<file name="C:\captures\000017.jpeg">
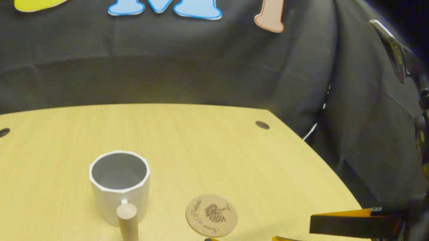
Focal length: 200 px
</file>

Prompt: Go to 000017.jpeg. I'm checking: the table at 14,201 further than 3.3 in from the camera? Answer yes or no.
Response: yes

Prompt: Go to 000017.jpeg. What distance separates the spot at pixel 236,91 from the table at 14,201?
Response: 28.4 in

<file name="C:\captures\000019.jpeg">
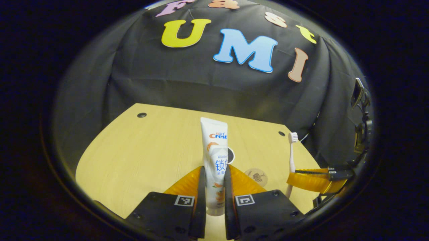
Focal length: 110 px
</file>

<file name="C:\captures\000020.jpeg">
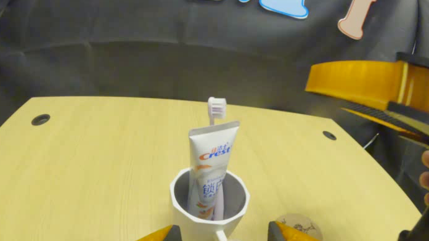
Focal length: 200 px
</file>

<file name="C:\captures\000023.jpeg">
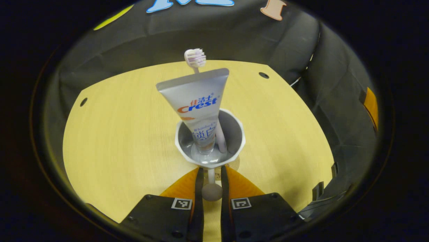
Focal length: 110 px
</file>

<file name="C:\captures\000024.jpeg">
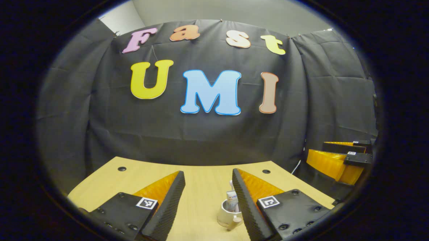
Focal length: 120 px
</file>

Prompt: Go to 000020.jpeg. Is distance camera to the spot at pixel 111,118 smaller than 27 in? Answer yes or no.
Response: yes

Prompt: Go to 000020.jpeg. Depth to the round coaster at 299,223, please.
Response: 10.8 in

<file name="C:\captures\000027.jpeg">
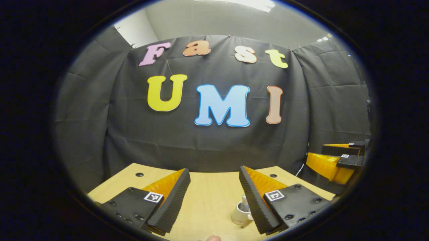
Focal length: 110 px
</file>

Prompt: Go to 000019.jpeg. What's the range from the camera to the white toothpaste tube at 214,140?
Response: 5.0 in

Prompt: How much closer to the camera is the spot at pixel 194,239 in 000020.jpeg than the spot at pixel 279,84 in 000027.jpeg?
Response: 22.7 in

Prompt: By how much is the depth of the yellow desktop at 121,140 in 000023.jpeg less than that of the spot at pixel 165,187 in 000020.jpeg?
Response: 3.7 in

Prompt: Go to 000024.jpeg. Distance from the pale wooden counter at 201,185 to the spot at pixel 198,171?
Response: 6.1 in

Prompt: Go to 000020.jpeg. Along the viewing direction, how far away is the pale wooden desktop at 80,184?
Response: 10.3 in

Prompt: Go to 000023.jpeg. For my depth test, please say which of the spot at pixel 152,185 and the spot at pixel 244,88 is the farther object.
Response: the spot at pixel 244,88

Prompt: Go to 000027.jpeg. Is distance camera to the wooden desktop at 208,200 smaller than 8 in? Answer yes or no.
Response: no

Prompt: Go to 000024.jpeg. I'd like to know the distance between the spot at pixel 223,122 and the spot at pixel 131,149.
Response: 27.4 in

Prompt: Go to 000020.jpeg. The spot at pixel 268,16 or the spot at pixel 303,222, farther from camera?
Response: the spot at pixel 268,16

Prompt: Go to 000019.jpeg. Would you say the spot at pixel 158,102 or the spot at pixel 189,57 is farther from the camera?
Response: the spot at pixel 158,102

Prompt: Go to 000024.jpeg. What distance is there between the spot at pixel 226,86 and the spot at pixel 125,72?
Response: 30.8 in

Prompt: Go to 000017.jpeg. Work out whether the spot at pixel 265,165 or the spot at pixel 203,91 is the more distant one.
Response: the spot at pixel 203,91

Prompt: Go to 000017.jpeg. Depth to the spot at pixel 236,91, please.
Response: 26.9 in

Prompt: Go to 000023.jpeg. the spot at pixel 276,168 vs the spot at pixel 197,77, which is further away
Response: the spot at pixel 276,168

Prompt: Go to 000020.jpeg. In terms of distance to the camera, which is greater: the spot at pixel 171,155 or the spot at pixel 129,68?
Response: the spot at pixel 129,68

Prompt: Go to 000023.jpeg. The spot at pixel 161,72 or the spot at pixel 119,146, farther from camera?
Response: the spot at pixel 161,72

